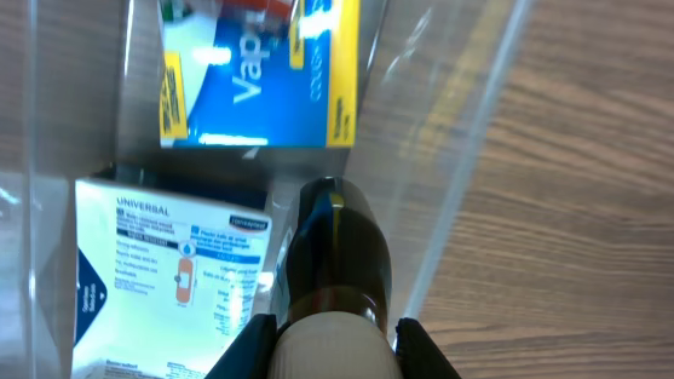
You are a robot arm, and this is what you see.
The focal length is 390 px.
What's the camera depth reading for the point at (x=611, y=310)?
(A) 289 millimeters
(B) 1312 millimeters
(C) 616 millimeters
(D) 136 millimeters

A

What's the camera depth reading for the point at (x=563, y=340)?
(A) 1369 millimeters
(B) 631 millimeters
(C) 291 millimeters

C

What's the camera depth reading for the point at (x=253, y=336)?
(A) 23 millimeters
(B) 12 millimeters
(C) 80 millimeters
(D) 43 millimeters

C

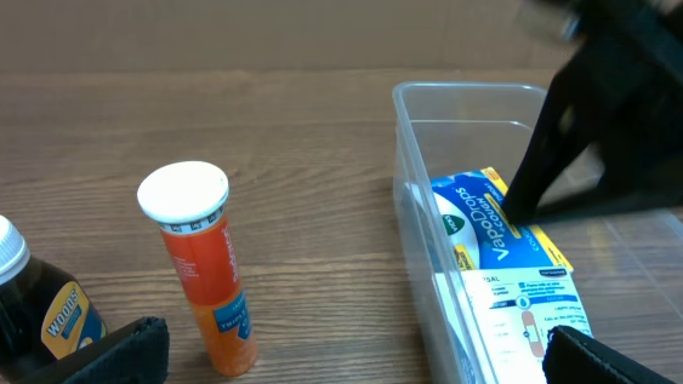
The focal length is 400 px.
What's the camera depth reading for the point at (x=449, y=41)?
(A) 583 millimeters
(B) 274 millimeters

A

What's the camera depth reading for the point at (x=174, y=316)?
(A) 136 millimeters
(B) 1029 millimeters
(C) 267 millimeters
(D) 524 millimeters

C

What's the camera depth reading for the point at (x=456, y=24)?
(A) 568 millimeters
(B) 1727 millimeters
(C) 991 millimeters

A

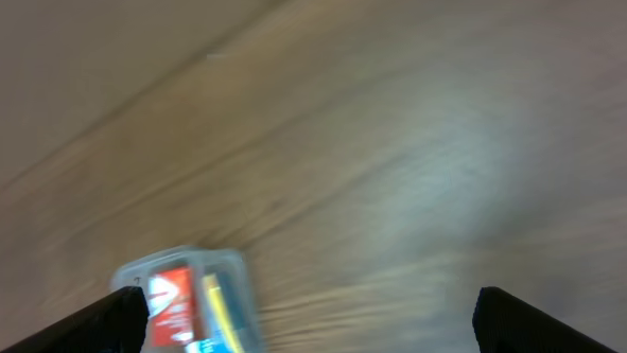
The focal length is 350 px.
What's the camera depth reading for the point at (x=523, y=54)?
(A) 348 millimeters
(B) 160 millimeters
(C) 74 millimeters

A

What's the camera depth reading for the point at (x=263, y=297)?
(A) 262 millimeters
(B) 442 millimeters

B

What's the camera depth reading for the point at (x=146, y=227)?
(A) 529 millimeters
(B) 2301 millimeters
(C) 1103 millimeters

A

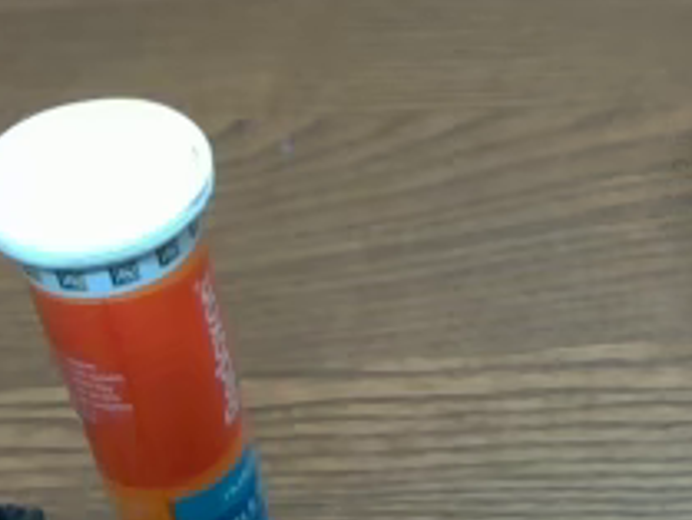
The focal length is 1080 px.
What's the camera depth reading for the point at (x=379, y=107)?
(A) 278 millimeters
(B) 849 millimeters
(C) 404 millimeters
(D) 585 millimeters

C

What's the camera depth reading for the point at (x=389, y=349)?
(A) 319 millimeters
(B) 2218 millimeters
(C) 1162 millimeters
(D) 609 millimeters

A

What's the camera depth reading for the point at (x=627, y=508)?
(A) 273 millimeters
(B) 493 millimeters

A

